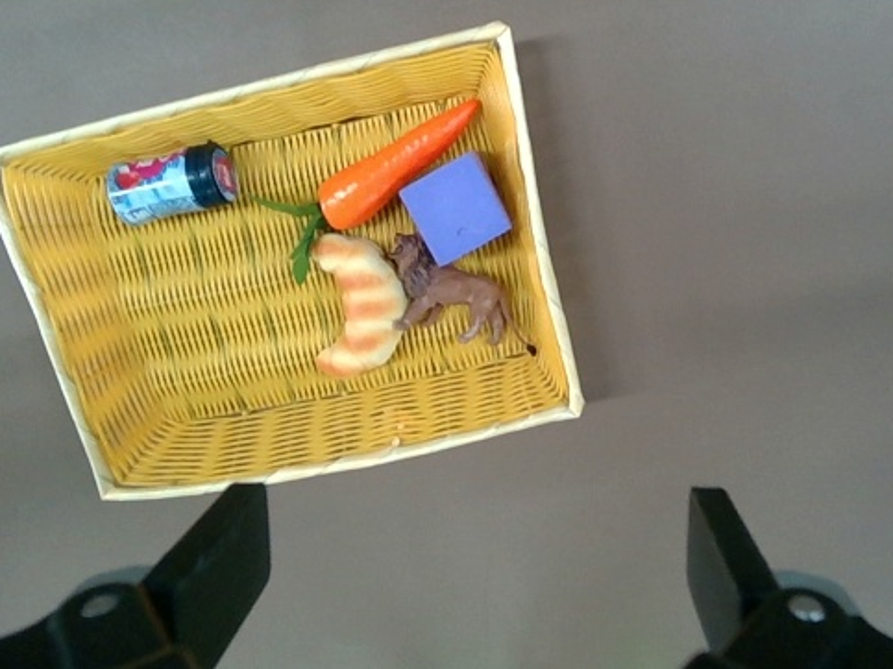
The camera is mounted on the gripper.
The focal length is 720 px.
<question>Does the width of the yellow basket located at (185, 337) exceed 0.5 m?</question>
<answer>nope</answer>
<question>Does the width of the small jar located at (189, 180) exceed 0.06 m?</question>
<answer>nope</answer>
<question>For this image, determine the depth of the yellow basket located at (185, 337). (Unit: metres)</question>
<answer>0.589 m</answer>
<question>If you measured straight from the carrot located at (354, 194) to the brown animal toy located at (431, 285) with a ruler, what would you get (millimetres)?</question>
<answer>89 mm</answer>
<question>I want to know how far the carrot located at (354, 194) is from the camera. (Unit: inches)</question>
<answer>20.9 in</answer>
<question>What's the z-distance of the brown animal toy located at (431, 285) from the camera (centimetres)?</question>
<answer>54.5 cm</answer>
